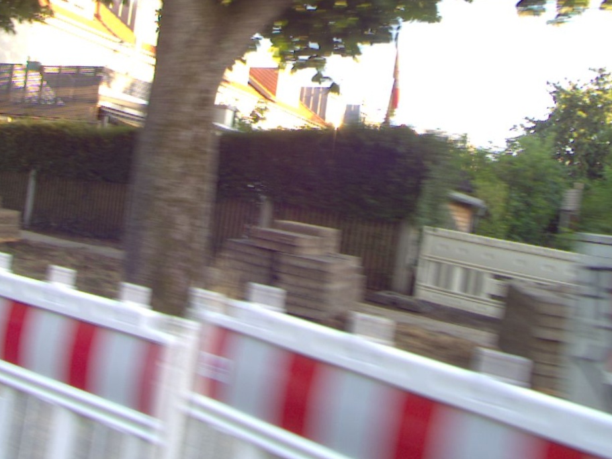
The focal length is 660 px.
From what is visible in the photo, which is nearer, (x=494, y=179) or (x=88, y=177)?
(x=88, y=177)

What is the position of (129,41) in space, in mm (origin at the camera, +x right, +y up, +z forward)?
(-6265, 6430, 22990)

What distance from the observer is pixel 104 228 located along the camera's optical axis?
1228cm

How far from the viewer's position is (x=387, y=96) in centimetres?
1404

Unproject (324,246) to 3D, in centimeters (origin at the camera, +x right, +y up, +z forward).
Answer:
(17, -15, 642)

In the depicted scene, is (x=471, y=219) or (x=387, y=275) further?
(x=471, y=219)

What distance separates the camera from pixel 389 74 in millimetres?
14095

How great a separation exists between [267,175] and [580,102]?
28.6 metres

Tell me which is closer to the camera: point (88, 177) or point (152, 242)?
point (152, 242)

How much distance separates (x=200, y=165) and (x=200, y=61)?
2.72 ft

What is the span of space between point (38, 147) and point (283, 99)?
2270 centimetres

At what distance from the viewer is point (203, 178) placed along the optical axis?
530 cm

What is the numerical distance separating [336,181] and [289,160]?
861mm

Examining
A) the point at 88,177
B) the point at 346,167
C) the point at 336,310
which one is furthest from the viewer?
the point at 88,177

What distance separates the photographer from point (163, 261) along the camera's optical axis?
5112 mm

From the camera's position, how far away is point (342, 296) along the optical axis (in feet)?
20.3

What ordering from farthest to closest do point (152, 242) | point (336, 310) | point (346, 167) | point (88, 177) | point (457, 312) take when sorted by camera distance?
point (88, 177) > point (346, 167) > point (457, 312) > point (336, 310) > point (152, 242)

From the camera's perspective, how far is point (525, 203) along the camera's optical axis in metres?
15.6

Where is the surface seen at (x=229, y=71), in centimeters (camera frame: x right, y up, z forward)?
(-66, 130, 561)

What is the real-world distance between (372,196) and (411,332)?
3.47 m

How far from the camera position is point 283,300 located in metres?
5.91

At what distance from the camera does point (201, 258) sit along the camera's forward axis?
5.29 meters

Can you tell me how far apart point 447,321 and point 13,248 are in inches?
225
